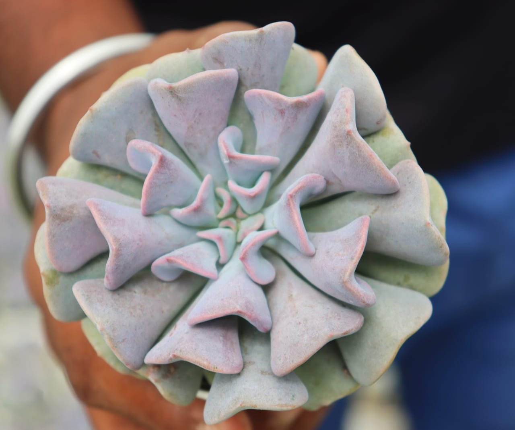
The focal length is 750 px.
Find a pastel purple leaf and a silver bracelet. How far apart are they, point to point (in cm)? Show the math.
Pastel purple leaf: at (390, 219), depth ≈ 18.8 cm
Silver bracelet: at (46, 96), depth ≈ 25.4 cm
Gap in the image plane ≈ 11.2 cm
Depth gap = 25.4 - 18.8 = 6.6 cm
Straight-line distance = √(gap in the image plane² + depth gap²) = √(11.2² + 6.6²) = 13.0 cm
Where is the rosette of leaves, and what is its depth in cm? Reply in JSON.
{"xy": [245, 226], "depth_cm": 20.1}
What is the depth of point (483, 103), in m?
0.33
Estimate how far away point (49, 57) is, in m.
0.28
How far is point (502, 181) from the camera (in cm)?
33.7
